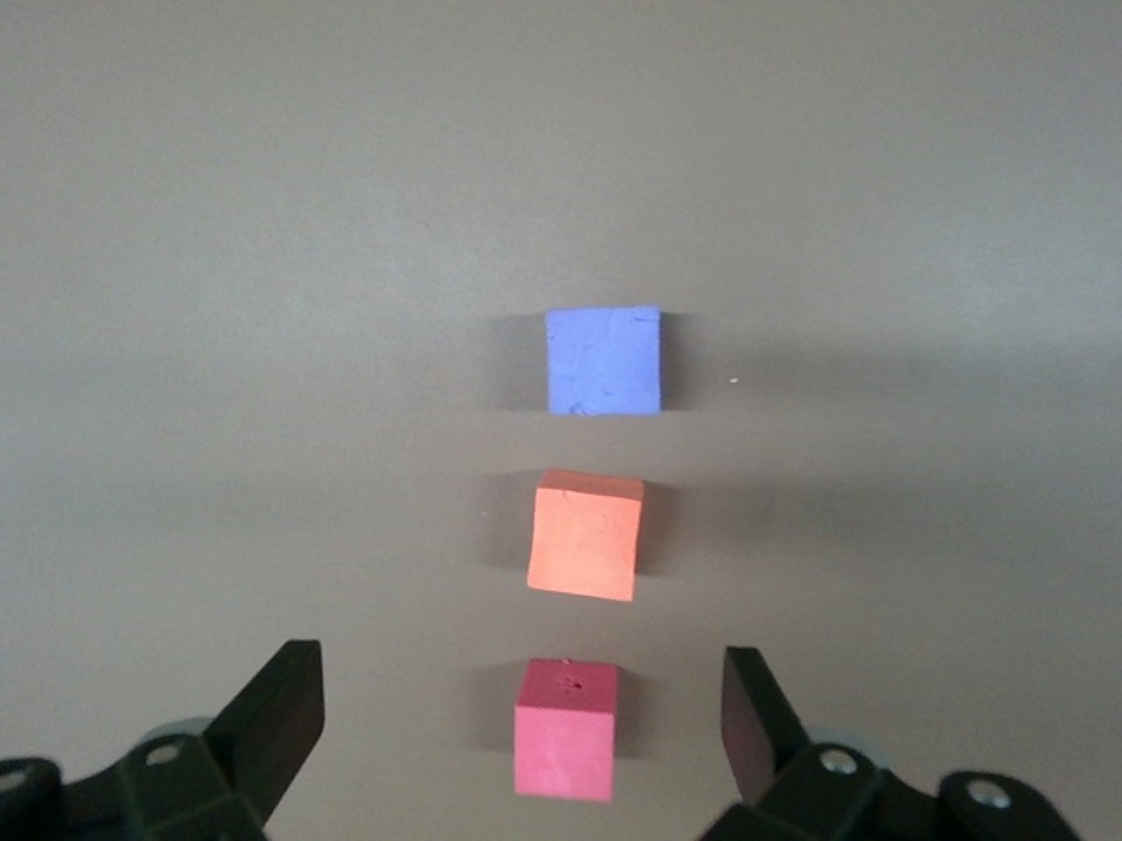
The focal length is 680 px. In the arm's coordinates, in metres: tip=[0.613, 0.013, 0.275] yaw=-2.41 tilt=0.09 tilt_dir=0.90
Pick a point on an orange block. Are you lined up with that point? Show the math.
Orange block: at (588, 535)
Going straight down, the gripper lands at: (585, 496)
Offset right in the image ~ 0.001 m
Offset up in the image ~ -0.023 m
Image right, in the arm's axes = (cos(yaw), sin(yaw)) = (cos(-2.41), sin(-2.41)) = (-0.744, -0.668)
Image up, in the arm's axes = (-sin(yaw), cos(yaw)) = (0.668, -0.744)
Move = offset right * image right + offset up * image up = 0.001 * (-0.744, -0.668) + (-0.023) * (0.668, -0.744) = (-0.016, 0.016) m
New position = tip + move = (0.613, 0.013) + (-0.016, 0.016) = (0.597, 0.029) m
Distance to move = sqrt((-0.016)**2 + 0.016**2) = 0.023 m
Lined up (within 0.02 m)? 0.023 >= 0.02, so no
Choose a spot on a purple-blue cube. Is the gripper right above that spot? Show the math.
Purple-blue cube: at (605, 360)
Going straight down, the gripper lands at: (585, 496)
Offset right in the image ~ 0.014 m
Offset up in the image ~ 0.077 m
Image right, in the arm's axes = (cos(yaw), sin(yaw)) = (cos(-2.41), sin(-2.41)) = (-0.744, -0.668)
Image up, in the arm's axes = (-sin(yaw), cos(yaw)) = (0.668, -0.744)
Move = offset right * image right + offset up * image up = 0.014 * (-0.744, -0.668) + 0.077 * (0.668, -0.744) = (0.041, -0.067) m
New position = tip + move = (0.613, 0.013) + (0.041, -0.067) = (0.654, -0.054) m
Distance to move = sqrt(0.041**2 + (-0.067)**2) = 0.079 m
Lined up (within 0.02 m)? 0.079 >= 0.02, so no
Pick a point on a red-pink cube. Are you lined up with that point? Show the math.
Red-pink cube: at (565, 752)
Going straight down, the gripper lands at: (585, 496)
Offset right in the image ~ -0.015 m
Offset up in the image ~ -0.160 m
Image right, in the arm's axes = (cos(yaw), sin(yaw)) = (cos(-2.41), sin(-2.41)) = (-0.744, -0.668)
Image up, in the arm's axes = (-sin(yaw), cos(yaw)) = (0.668, -0.744)
Move = offset right * image right + offset up * image up = -0.015 * (-0.744, -0.668) + (-0.160) * (0.668, -0.744) = (-0.096, 0.129) m
New position = tip + move = (0.613, 0.013) + (-0.096, 0.129) = (0.517, 0.142) m
Distance to move = sqrt((-0.096)**2 + 0.129**2) = 0.161 m
Lined up (within 0.02 m)? 0.161 >= 0.02, so no
